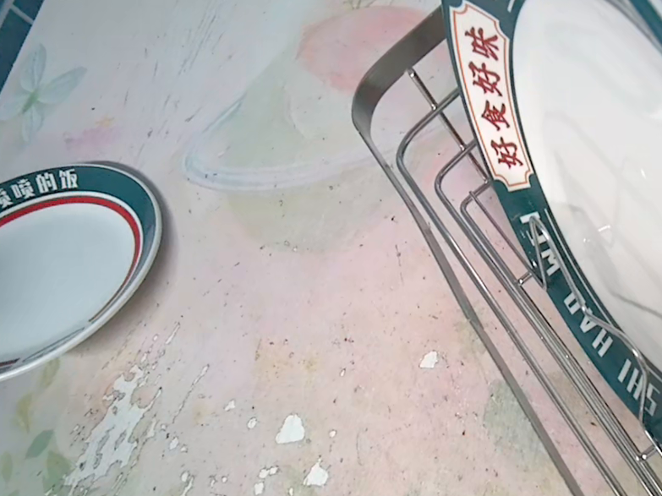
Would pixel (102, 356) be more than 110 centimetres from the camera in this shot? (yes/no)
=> No
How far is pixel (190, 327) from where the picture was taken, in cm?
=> 46.5
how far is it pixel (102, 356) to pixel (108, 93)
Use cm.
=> 25.0
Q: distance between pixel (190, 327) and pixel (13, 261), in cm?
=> 21.0
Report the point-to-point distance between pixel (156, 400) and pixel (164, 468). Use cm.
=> 4.8
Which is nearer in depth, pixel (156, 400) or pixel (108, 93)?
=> pixel (156, 400)
